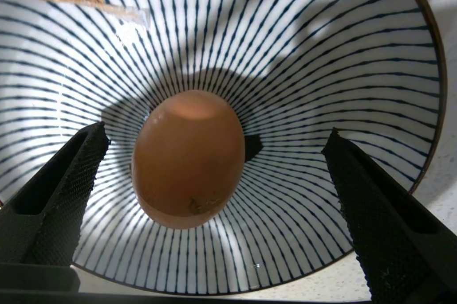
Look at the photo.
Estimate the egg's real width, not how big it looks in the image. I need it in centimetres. Something like 4.3 centimeters.
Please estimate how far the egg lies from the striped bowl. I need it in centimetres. It comes to 7.1 centimeters.
